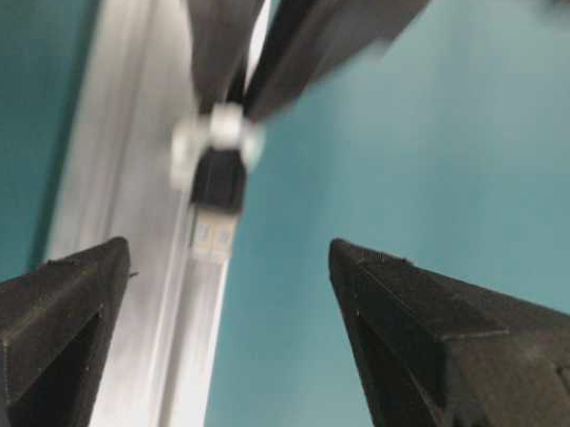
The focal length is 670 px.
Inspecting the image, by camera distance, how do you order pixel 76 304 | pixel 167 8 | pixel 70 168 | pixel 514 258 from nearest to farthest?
1. pixel 76 304
2. pixel 70 168
3. pixel 167 8
4. pixel 514 258

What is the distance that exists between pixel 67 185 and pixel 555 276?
0.623 ft

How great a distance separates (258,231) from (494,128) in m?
0.107

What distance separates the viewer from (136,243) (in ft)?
0.721

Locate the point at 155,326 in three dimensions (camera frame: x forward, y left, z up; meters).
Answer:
(0.218, 0.042, -0.037)

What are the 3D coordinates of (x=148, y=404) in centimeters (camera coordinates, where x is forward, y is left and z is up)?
(21.5, 4.4, -6.2)

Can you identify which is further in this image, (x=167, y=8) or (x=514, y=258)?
(x=514, y=258)

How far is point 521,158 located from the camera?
0.909 ft

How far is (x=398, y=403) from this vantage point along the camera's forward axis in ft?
0.410

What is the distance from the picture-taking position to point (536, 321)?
0.089 metres

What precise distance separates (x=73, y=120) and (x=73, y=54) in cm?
4.0

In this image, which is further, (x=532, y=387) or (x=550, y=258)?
(x=550, y=258)

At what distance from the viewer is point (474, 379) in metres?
0.076

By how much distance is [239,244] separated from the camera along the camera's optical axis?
0.248 m

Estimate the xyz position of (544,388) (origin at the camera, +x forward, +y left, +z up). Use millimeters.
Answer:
(74, -28, -19)

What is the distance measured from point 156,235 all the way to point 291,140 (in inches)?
2.69

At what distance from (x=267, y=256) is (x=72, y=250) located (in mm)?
72

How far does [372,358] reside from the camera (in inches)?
5.32

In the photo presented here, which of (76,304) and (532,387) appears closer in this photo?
(532,387)

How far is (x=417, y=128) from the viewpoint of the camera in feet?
0.886

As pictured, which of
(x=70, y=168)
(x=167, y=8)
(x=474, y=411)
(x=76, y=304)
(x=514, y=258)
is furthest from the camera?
(x=514, y=258)

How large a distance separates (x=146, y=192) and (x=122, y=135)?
0.069ft

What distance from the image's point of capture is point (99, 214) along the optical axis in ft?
0.714
